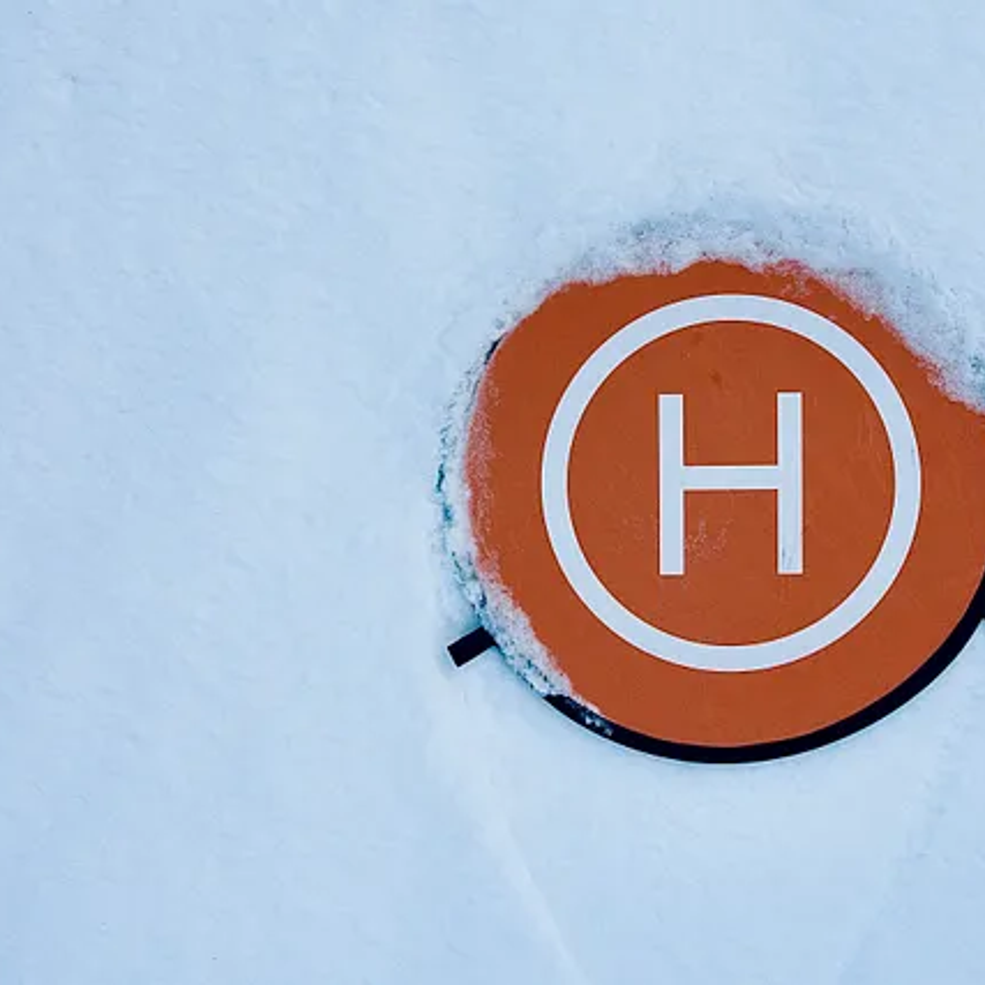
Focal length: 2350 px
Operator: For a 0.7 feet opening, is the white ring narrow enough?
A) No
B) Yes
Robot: A
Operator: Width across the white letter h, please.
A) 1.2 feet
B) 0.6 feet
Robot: B
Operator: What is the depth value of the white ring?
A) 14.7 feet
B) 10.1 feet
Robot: B
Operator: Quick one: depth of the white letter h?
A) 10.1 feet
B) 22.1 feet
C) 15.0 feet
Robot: A
